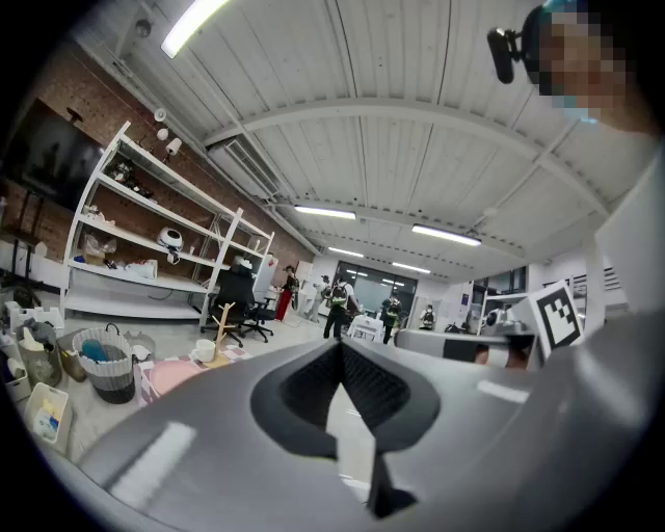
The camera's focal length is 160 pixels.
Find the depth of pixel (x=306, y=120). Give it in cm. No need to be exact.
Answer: around 139 cm
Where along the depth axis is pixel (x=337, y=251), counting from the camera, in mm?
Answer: around 5576 mm
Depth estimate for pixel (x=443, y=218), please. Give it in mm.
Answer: around 2411 mm
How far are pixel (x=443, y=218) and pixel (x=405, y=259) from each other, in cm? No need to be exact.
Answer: around 262 cm
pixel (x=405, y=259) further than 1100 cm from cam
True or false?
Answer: false
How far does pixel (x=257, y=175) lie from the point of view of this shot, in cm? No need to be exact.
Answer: around 226 cm
